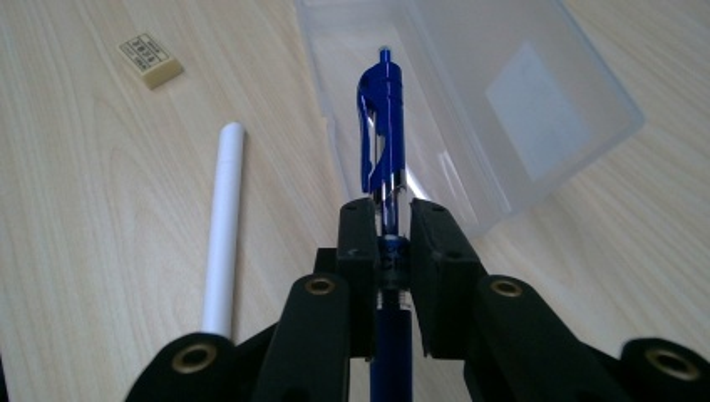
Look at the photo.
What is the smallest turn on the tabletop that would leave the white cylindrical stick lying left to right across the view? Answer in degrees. Roughly 86°
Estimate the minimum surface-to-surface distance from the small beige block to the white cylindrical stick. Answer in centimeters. Roughly 5.8 centimeters
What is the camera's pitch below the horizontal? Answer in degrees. Roughly 64°
